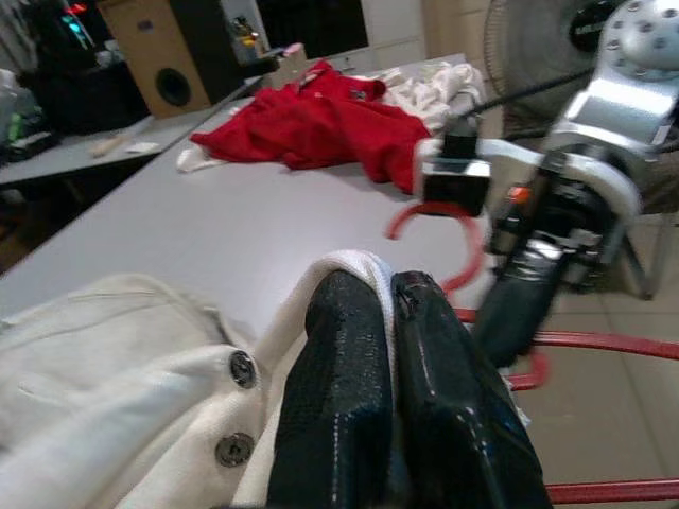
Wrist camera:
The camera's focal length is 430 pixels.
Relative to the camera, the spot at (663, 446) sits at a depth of 85.5 centimeters.
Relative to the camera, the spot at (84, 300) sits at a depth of 34.2 centimeters.
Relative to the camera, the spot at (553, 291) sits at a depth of 19.4 centimeters.
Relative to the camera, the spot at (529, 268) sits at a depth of 19.9 centimeters.
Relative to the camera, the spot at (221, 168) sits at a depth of 78.9 centimeters.
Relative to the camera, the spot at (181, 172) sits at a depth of 81.8 centimeters.
